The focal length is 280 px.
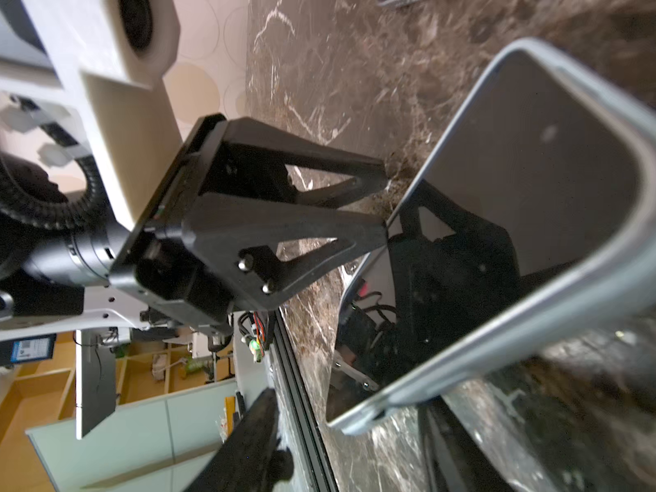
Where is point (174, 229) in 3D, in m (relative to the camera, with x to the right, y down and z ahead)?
(-0.057, -0.006, 0.107)

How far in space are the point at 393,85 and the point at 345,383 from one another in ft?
0.443

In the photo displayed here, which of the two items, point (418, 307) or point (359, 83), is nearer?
point (418, 307)

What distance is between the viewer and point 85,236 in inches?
5.99

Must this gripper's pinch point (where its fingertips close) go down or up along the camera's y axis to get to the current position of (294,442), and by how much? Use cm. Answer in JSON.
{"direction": "down", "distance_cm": 15.8}

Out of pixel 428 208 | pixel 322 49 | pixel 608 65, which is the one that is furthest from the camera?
pixel 322 49

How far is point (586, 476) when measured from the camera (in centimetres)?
6.9

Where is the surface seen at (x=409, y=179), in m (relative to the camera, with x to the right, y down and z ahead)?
(0.039, -0.029, 0.128)

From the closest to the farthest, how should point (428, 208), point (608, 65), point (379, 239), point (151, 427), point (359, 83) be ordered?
point (608, 65), point (428, 208), point (379, 239), point (359, 83), point (151, 427)

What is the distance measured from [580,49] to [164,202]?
0.479 feet

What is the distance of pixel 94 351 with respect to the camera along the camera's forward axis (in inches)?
33.43

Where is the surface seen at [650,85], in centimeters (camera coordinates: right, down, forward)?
(7.2, -3.3, 5.5)

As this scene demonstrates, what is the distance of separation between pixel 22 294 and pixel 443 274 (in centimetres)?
22.8

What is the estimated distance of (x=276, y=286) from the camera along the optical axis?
0.140 m

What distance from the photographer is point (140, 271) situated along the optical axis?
0.350 ft

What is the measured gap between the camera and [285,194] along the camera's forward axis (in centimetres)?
16.1

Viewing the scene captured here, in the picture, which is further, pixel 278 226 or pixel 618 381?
pixel 278 226

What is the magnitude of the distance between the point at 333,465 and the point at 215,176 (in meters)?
0.226

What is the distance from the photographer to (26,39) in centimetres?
7.6

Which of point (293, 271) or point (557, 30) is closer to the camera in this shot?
point (557, 30)

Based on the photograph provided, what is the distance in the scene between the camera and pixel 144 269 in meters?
0.109

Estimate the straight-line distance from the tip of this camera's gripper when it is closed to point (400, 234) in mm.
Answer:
64

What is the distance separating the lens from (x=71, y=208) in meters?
0.152

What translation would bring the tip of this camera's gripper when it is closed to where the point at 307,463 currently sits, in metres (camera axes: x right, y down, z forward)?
(-0.025, 0.152, 0.182)

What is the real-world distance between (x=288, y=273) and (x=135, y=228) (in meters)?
0.065

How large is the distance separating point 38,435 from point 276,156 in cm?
299.7

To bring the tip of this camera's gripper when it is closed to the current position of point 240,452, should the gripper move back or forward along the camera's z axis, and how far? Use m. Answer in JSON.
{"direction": "back", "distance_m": 0.026}
